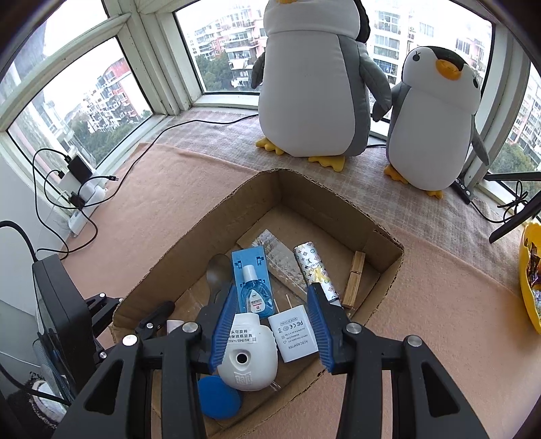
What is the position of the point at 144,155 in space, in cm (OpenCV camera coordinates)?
(-30.5, -19.1, 40.9)

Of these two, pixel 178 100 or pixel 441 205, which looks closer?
pixel 441 205

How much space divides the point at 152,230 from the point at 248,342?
0.784 feet

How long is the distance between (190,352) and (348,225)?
0.594 feet

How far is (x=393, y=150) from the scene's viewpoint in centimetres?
24.0

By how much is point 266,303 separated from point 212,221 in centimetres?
10.0

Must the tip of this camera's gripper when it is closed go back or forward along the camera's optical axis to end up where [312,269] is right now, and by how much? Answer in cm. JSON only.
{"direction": "forward", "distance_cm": 7.6}

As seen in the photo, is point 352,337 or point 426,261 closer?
point 352,337

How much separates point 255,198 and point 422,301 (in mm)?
231

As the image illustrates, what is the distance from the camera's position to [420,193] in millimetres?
253

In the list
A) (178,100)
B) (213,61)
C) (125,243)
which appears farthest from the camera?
(178,100)

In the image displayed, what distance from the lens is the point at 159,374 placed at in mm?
177

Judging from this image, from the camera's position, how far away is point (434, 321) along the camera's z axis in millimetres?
169

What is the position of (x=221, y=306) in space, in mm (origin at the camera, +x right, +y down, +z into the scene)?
(-24, 34, 93)

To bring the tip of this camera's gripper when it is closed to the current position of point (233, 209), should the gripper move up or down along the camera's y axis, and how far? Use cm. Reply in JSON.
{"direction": "up", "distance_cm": 6.4}

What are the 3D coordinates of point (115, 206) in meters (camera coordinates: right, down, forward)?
(-0.322, -0.057, 0.339)

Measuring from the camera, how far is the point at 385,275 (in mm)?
175

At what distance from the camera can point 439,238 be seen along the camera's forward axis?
216mm

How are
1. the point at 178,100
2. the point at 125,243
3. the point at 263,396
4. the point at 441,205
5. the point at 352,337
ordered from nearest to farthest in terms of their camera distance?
the point at 352,337 → the point at 263,396 → the point at 441,205 → the point at 125,243 → the point at 178,100

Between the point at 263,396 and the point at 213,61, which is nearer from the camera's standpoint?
the point at 263,396

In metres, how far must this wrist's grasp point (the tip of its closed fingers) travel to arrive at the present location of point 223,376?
0.09

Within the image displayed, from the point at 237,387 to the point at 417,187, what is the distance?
0.33 metres

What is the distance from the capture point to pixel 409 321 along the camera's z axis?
0.581 feet

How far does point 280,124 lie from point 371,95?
0.467 ft

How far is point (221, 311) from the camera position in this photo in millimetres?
90

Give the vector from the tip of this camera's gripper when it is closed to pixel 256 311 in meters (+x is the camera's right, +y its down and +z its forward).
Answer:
(-0.016, 0.036, 0.057)

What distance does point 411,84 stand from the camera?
0.517 feet
